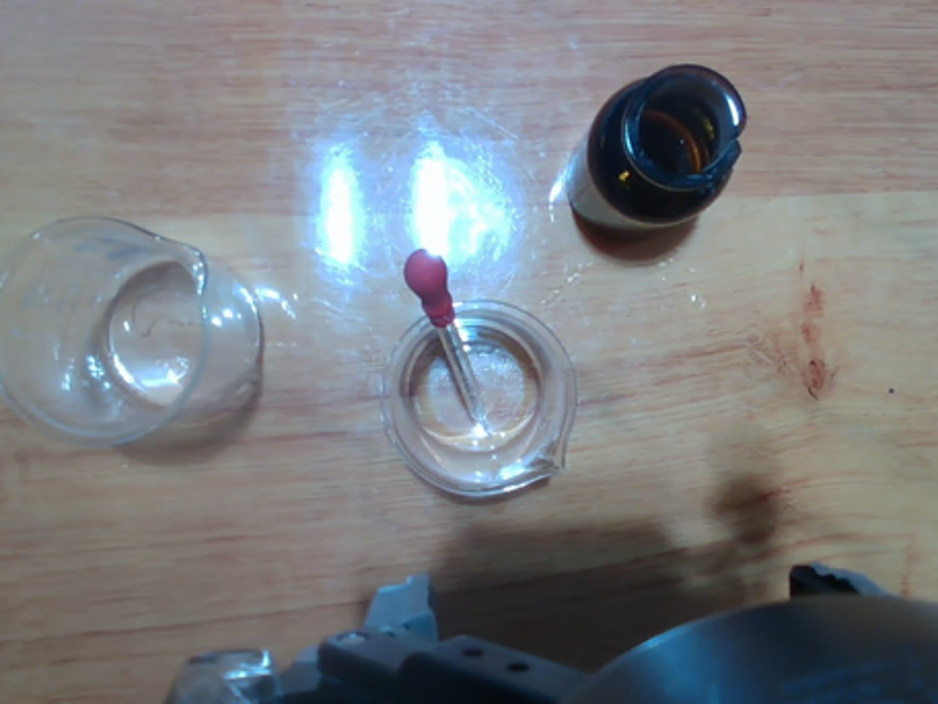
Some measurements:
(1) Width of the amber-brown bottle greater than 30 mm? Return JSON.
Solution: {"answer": true}
